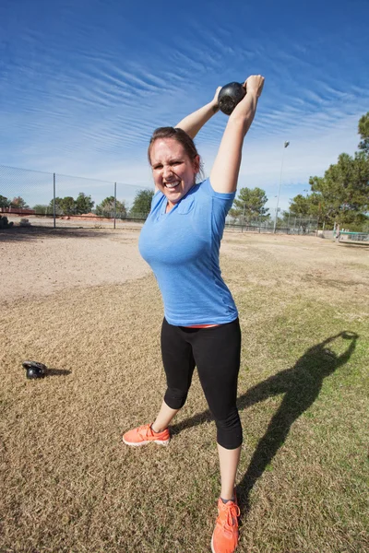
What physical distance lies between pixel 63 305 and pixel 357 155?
24.5 m

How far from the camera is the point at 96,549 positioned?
62.2 inches

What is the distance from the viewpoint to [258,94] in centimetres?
157

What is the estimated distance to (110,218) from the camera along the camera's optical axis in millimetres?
25750

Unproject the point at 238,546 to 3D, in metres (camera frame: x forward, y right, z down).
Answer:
(1.63, 0.28, 1.42)

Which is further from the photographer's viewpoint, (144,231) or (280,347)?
(280,347)

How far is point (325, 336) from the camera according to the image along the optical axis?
14.9ft

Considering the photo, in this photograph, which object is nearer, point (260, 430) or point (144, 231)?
point (144, 231)

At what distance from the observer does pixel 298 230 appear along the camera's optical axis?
138ft

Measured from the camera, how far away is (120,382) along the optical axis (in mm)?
3045

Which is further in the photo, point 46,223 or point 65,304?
point 46,223

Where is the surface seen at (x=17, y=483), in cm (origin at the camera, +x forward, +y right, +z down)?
(191, -103, 128)

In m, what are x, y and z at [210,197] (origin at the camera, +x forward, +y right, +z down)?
(1.40, 0.12, -0.36)

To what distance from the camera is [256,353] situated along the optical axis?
12.9ft

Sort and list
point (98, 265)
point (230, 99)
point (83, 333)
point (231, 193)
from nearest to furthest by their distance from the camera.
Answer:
point (231, 193) → point (230, 99) → point (83, 333) → point (98, 265)

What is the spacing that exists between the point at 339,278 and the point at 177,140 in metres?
9.03

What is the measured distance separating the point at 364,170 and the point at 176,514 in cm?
2557

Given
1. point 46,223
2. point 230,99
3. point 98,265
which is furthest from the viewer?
point 46,223

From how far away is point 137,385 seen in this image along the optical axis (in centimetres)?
302

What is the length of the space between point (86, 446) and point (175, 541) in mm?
900

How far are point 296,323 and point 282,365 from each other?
1.59m

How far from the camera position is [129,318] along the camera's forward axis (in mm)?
4797

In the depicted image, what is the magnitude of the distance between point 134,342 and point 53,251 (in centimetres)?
773
